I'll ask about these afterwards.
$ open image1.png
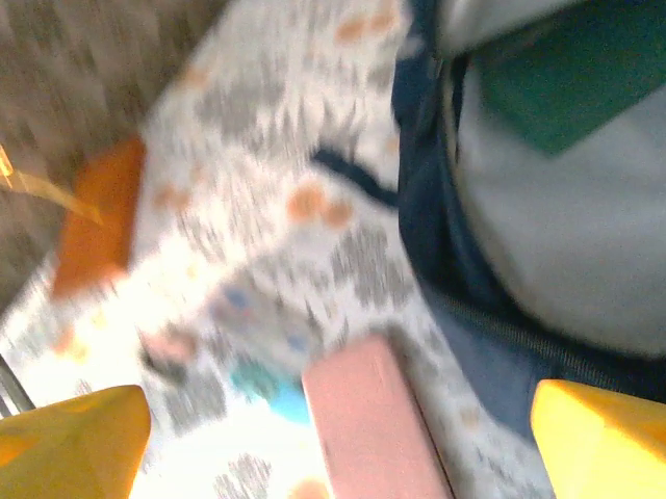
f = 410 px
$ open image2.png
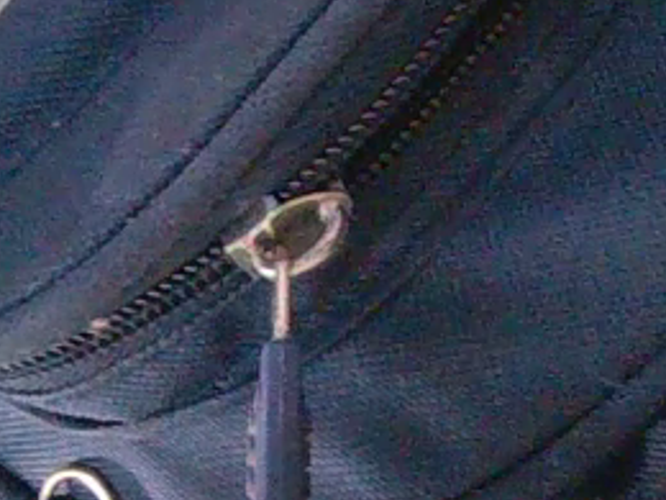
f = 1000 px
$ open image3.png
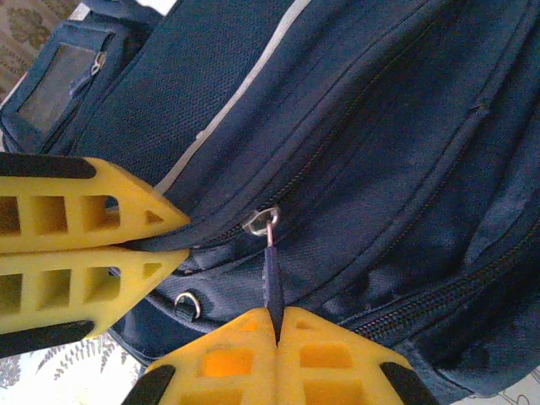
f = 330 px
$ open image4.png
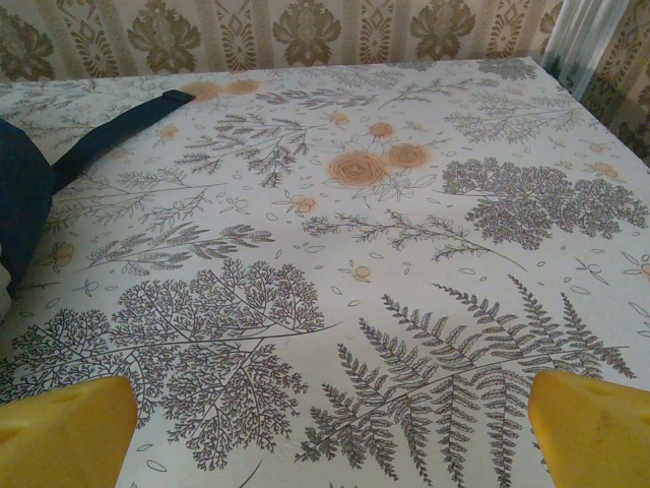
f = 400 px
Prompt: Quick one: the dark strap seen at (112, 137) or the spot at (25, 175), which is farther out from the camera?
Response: the dark strap seen at (112, 137)

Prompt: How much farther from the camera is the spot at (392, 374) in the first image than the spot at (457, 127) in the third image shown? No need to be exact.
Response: 14 cm

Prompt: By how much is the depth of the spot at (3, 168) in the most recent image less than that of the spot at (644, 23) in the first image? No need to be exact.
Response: 5 cm

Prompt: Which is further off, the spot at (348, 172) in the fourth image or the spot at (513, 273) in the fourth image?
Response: the spot at (348, 172) in the fourth image

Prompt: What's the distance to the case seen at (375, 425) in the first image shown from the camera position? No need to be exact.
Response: about 25 cm

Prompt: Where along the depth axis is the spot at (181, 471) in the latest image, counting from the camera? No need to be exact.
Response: about 16 cm

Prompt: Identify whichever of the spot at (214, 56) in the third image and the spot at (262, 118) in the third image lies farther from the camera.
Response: the spot at (214, 56) in the third image

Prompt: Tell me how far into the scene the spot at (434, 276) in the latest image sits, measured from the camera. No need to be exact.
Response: about 22 cm

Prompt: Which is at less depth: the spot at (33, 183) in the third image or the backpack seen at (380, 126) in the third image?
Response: the spot at (33, 183) in the third image

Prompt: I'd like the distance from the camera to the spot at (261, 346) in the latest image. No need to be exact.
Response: about 19 cm

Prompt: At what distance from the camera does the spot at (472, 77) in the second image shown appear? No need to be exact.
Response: about 11 cm

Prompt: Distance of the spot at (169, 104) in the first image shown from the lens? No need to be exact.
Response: about 60 cm

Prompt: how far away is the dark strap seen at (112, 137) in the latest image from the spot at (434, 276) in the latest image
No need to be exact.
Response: about 26 cm

